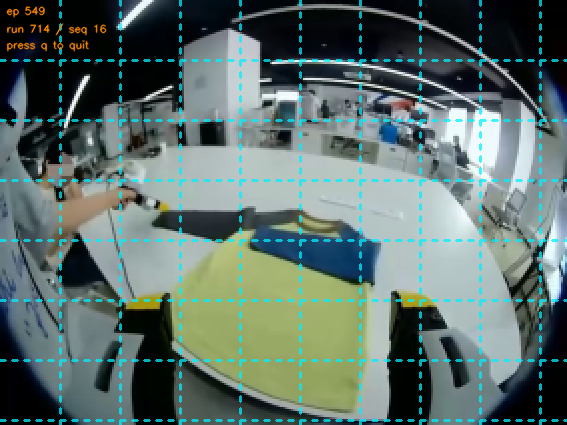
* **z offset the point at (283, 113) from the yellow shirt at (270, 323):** 2063 mm
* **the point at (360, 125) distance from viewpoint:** 2190 mm
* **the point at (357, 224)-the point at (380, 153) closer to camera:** the point at (357, 224)
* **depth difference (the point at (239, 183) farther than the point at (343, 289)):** 418 mm
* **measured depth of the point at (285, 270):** 368 mm
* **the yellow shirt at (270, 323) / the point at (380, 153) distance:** 2388 mm
